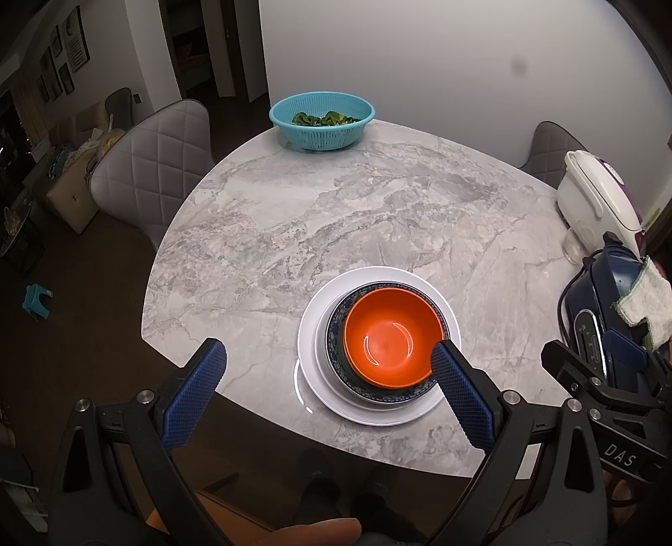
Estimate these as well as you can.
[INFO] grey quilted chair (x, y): (155, 168)
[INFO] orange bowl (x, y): (392, 337)
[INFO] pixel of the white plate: (313, 331)
